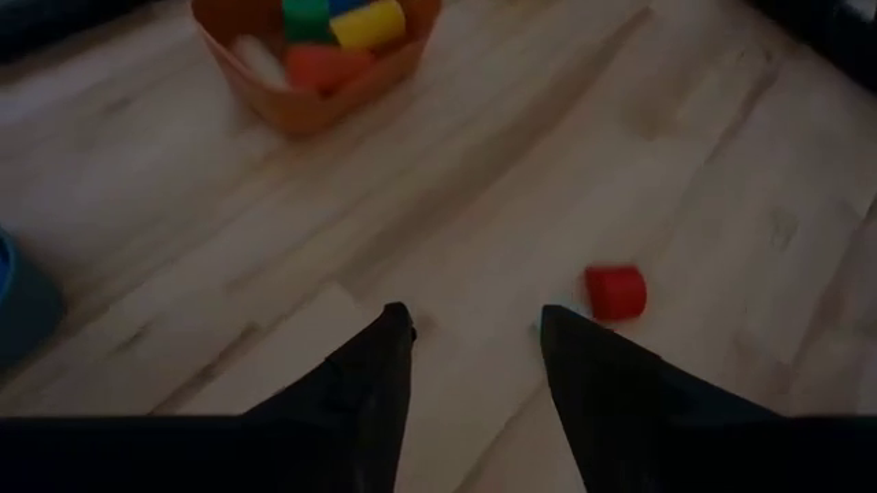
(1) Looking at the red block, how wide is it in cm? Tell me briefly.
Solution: About 3.8 cm across.
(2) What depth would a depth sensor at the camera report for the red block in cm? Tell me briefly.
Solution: Close to 28.9 cm.
